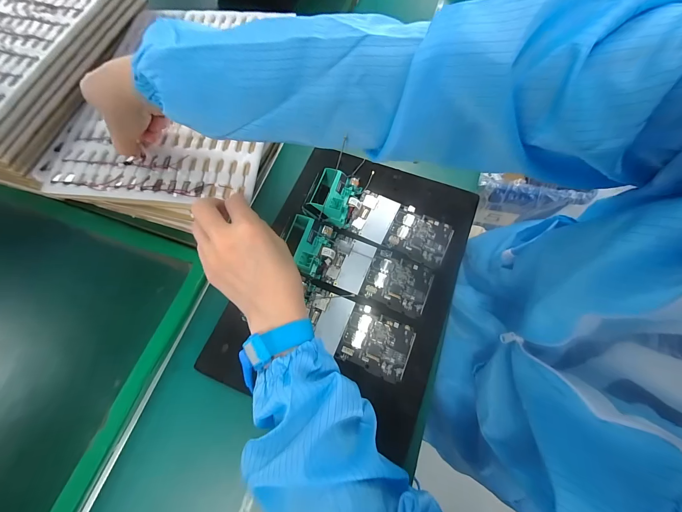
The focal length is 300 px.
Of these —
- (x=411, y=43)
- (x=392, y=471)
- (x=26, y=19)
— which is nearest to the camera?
(x=411, y=43)

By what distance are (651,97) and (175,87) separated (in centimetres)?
28.2

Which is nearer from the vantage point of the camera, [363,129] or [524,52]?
[524,52]

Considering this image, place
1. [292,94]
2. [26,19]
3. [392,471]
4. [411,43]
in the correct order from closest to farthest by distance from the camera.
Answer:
[411,43], [292,94], [392,471], [26,19]

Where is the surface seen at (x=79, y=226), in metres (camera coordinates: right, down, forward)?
(-0.356, -0.041, 0.405)

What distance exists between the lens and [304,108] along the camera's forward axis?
0.716ft

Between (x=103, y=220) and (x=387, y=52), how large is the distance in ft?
1.377

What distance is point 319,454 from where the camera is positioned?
20.9cm

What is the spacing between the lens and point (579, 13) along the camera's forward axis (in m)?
0.155

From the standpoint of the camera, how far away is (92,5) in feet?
1.249

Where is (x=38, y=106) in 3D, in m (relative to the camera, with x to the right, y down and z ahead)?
(-0.357, -0.176, 0.350)

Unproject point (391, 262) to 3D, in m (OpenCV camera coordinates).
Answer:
(0.063, 0.008, 0.375)

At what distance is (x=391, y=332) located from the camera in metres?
0.344

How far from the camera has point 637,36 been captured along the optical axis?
0.487 feet

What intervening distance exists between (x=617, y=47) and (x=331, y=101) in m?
0.159

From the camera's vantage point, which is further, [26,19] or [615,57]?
[26,19]

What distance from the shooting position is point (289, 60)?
0.642ft

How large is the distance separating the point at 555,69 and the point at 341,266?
268mm

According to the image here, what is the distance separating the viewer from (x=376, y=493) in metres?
0.222

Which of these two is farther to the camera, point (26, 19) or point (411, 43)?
point (26, 19)

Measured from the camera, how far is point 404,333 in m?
0.344

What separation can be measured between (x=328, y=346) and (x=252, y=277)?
5.26 inches

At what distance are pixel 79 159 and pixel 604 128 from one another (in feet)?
1.590
